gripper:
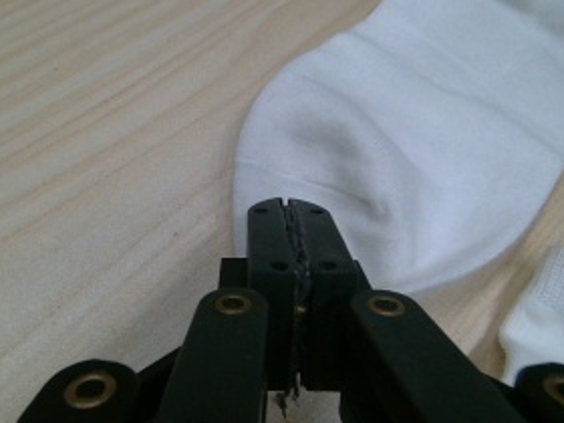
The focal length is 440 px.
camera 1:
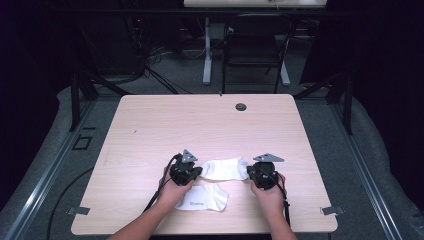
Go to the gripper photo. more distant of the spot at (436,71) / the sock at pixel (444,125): The spot at (436,71)
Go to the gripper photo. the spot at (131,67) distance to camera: 137 mm
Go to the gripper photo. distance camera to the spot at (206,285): 108 mm
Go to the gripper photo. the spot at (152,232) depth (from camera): 113 mm
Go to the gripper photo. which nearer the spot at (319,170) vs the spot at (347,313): The spot at (347,313)
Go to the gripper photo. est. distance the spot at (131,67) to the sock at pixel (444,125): 97 mm
